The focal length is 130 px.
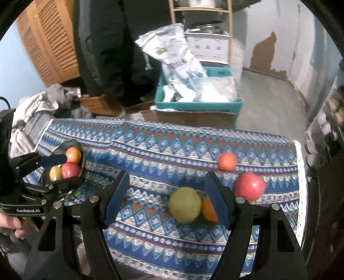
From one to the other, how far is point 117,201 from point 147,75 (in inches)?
23.99

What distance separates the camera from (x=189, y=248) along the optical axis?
0.212m

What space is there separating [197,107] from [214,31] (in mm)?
495

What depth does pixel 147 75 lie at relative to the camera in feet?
1.911

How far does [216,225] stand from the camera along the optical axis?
239mm

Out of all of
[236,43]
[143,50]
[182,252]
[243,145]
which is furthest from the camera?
[236,43]

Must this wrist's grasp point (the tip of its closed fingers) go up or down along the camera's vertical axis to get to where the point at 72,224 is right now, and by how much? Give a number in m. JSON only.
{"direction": "down", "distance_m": 0.018}

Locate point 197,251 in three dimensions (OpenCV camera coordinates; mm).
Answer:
(67, 241, 205)

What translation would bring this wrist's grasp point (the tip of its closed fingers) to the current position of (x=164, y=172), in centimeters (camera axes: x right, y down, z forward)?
(-0.7, 4.8, 20.4)

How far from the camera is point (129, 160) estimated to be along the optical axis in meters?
0.352

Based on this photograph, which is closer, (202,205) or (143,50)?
(202,205)

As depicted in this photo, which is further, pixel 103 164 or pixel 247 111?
pixel 247 111

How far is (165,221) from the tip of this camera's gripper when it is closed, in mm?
204

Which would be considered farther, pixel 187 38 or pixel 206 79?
pixel 187 38

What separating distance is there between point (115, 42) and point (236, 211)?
24.61 inches

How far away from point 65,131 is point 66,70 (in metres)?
0.544

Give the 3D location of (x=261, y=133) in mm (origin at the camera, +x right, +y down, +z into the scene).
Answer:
(282, -18, 320)

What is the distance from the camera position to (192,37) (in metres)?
0.501

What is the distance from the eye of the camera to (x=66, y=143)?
400mm

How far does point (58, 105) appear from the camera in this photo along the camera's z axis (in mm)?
637

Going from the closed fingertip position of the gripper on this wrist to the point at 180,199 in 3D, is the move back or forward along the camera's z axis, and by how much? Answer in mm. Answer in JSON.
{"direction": "forward", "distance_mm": 118}

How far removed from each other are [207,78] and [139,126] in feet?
1.056

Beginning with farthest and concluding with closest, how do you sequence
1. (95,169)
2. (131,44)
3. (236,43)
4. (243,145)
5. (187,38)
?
1. (236,43)
2. (187,38)
3. (131,44)
4. (95,169)
5. (243,145)

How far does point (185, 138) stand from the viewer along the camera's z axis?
1.175ft

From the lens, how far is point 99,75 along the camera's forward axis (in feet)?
1.782

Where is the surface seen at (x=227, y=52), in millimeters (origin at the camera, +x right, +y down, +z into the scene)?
(310, -438, 515)

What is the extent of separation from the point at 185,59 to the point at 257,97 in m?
0.825
